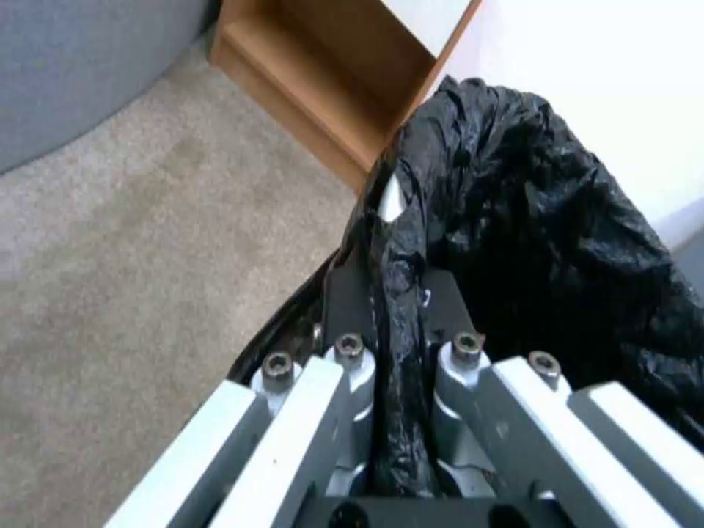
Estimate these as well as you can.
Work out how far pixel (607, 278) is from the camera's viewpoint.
8.2 inches.
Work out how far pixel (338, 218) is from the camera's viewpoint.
29.1 inches.
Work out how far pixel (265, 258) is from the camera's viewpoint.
22.6 inches.
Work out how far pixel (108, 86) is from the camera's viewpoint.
19.4 inches.
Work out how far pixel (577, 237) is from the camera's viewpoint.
8.0 inches.
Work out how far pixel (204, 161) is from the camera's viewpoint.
23.8 inches.
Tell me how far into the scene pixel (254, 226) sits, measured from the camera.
23.4 inches.
